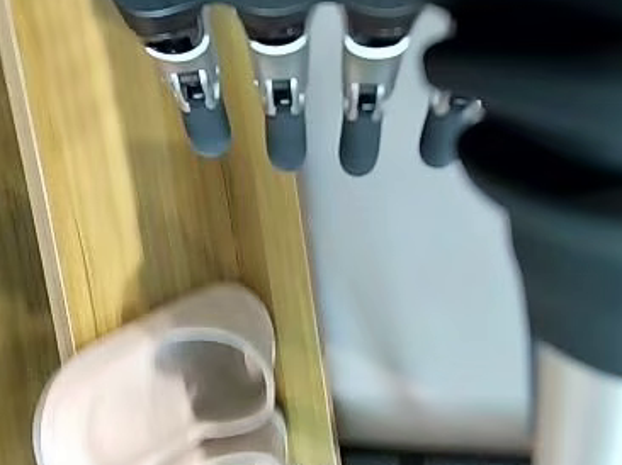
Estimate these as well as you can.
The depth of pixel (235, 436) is 18.7 in.
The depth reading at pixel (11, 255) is 20.9 in.
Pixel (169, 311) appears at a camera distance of 16.6 in.
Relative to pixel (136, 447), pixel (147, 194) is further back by 3.2 in.
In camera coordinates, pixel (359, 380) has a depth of 22.3 in.
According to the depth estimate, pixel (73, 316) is 15.0 in from the camera.
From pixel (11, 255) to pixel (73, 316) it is 7.6 in.
